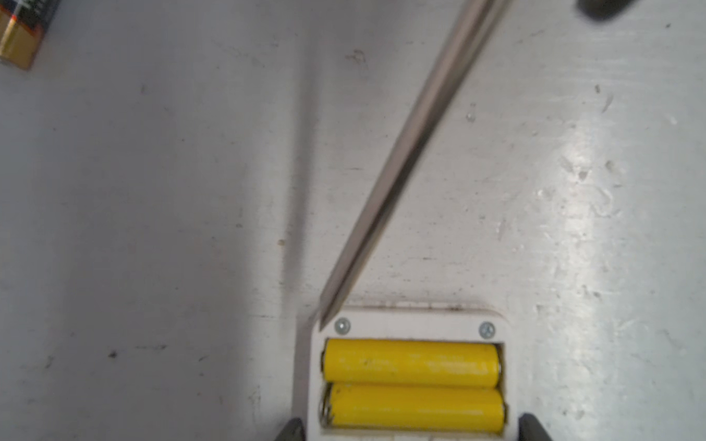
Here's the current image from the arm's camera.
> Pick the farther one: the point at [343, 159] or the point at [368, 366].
The point at [343, 159]
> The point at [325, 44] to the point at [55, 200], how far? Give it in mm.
89 mm
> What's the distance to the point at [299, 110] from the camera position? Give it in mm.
106 mm
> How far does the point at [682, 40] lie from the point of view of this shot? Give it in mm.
92 mm
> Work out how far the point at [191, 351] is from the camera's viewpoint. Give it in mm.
103 mm
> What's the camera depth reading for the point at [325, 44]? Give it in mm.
107 mm
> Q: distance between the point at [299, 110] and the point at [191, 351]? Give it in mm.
71 mm
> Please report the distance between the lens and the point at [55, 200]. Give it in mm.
113 mm
